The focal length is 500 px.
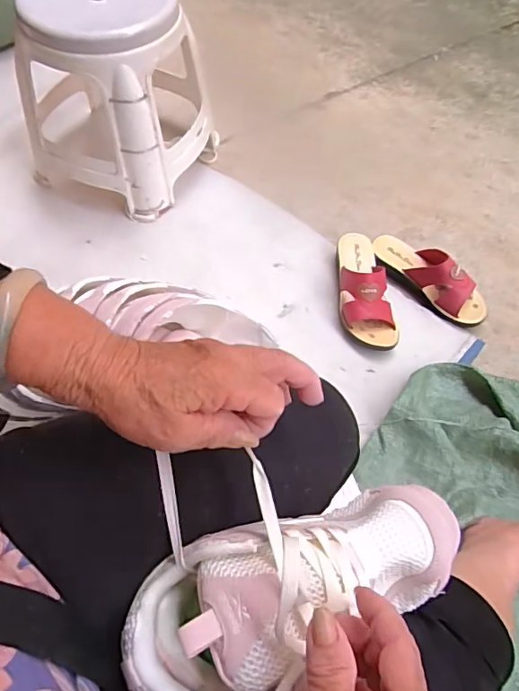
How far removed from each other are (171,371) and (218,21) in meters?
1.329

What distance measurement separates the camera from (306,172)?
3.384 ft

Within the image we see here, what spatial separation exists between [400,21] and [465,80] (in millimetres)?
280

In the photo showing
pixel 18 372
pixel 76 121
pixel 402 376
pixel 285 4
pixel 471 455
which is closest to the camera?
pixel 18 372

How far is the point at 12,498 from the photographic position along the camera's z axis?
0.325 metres

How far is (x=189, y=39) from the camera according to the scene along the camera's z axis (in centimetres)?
85.9

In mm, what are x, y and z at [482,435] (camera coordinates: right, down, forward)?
(322, 130, 723)

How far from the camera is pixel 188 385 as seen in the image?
0.848ft

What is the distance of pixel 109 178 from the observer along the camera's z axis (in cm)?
88.7

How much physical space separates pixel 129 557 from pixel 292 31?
4.530 ft

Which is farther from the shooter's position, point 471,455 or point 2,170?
point 2,170

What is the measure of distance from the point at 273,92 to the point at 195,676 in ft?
3.936

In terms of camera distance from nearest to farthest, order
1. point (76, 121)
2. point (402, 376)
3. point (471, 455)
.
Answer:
1. point (471, 455)
2. point (402, 376)
3. point (76, 121)

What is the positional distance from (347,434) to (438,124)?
101.0 cm

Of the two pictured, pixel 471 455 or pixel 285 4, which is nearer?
pixel 471 455

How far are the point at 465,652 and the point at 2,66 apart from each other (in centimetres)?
136.5

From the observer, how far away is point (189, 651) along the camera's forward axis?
0.894 feet

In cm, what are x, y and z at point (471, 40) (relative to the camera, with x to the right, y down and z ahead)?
(55.8, -80.1, 131.5)

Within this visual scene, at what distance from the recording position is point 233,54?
1.271 meters

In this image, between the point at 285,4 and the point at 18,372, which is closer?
the point at 18,372

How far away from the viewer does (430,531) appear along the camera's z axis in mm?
329

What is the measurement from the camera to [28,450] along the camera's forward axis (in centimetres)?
33.7

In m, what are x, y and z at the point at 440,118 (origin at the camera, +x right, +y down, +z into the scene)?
(0.417, -0.525, 1.153)
